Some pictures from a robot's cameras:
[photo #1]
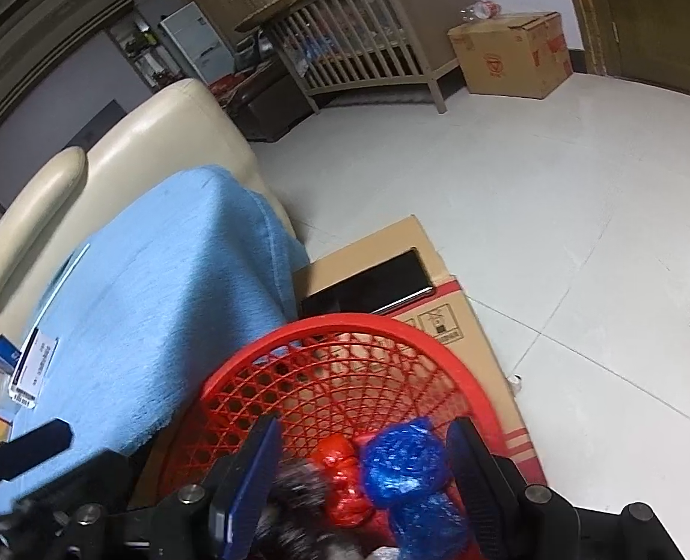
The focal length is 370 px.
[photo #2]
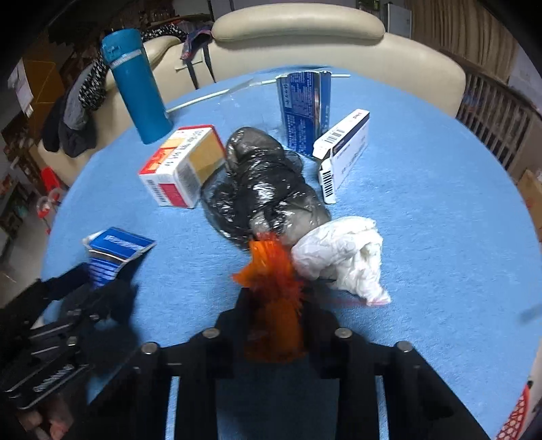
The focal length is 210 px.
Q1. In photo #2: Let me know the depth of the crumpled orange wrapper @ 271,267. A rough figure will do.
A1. 112 millimetres.

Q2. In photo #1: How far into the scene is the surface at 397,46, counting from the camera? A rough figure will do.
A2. 1587 millimetres.

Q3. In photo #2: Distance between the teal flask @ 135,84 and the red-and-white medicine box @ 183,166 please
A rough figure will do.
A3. 229 millimetres.

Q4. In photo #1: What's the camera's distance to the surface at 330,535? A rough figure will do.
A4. 222 millimetres.

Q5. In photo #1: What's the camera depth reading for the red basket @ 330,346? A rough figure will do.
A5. 266 millimetres.

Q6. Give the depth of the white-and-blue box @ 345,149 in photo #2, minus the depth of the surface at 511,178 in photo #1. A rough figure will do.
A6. -995 millimetres.

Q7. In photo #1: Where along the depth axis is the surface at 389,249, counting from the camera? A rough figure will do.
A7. 476 millimetres.

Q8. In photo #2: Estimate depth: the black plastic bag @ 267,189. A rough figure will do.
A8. 133 millimetres.

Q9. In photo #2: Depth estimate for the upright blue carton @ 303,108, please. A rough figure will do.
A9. 166 millimetres.

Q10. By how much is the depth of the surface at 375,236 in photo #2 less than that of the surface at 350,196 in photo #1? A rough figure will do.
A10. 1442 millimetres.

